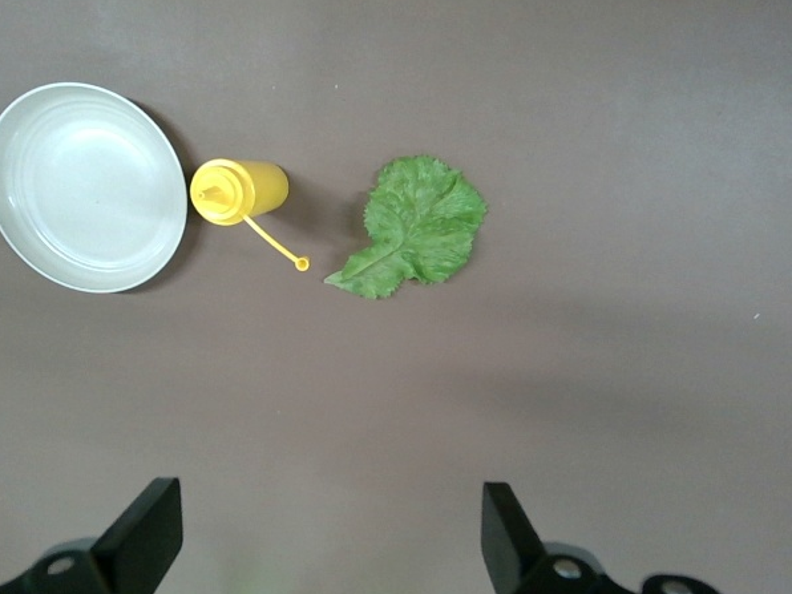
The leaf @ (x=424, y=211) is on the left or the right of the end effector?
right

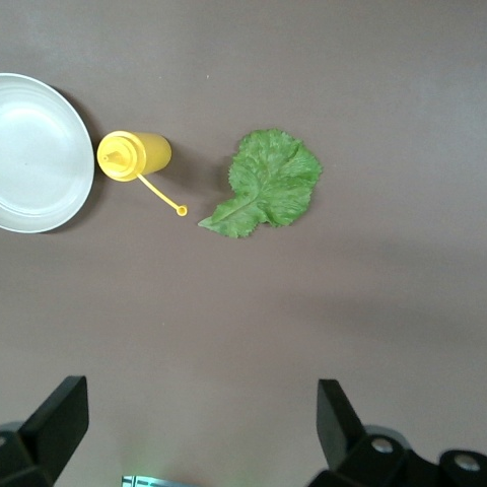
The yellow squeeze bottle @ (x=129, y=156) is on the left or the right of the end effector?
left

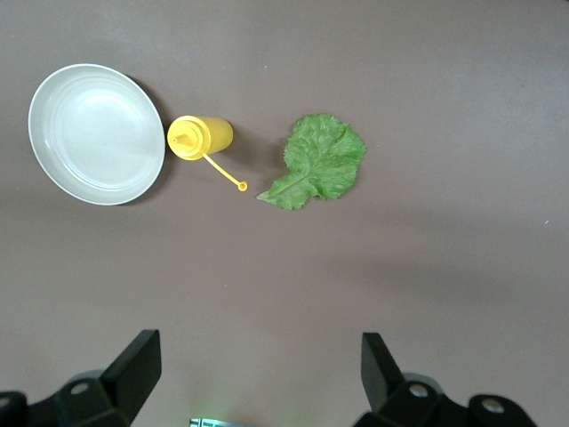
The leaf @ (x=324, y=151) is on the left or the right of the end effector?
right

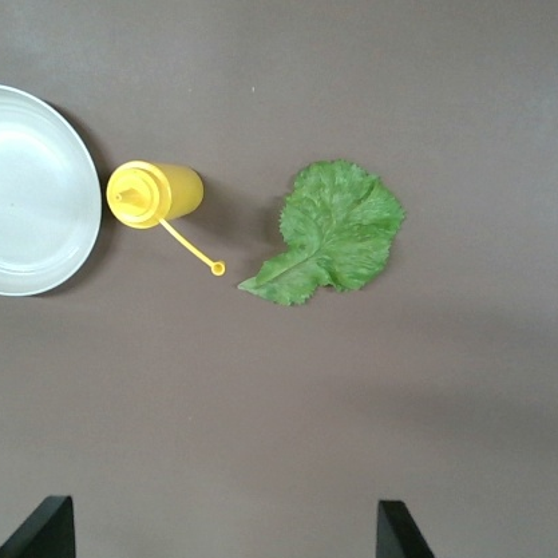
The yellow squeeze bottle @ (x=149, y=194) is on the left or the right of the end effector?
left

